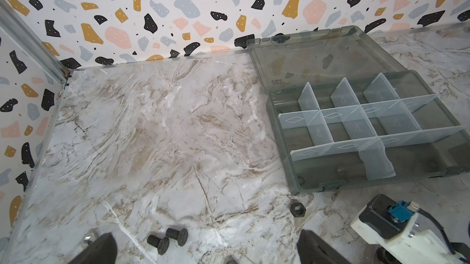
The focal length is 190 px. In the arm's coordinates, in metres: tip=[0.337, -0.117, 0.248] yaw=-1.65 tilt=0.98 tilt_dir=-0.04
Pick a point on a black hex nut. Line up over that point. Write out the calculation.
Black hex nut: at (297, 208)
Going straight down, the gripper lands at: (216, 249)
Error right in the image ≈ 0.141 m
Error up in the image ≈ 0.055 m
Image right, in the arm's axes = (cos(yaw), sin(yaw)) = (cos(-1.65), sin(-1.65)) = (-0.079, -0.997)
Image up, in the arm's axes = (-sin(yaw), cos(yaw)) = (0.997, -0.079)
Move = error right × image right + error up × image up = 0.141 × (-0.079, -0.997) + 0.055 × (0.997, -0.079) = (0.044, -0.145) m
New position = tip + move = (0.337, -0.117) + (0.044, -0.145) = (0.381, -0.262) m
Distance to move = √(0.044² + (-0.145)²) = 0.152 m
Lined up to begin with (within 0.02 m)? 0.152 ≥ 0.02, so no
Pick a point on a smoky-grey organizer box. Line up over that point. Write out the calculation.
Smoky-grey organizer box: at (364, 128)
Going straight down, the gripper lands at: (216, 249)
Error right in the image ≈ 0.271 m
Error up in the image ≈ 0.171 m
Image right, in the arm's axes = (cos(yaw), sin(yaw)) = (cos(-1.65), sin(-1.65)) = (-0.079, -0.997)
Image up, in the arm's axes = (-sin(yaw), cos(yaw)) = (0.997, -0.079)
Move = error right × image right + error up × image up = 0.271 × (-0.079, -0.997) + 0.171 × (0.997, -0.079) = (0.149, -0.284) m
New position = tip + move = (0.337, -0.117) + (0.149, -0.284) = (0.486, -0.401) m
Distance to move = √(0.149² + (-0.284)²) = 0.321 m
Lined up to begin with (within 0.02 m)? 0.321 ≥ 0.02, so no
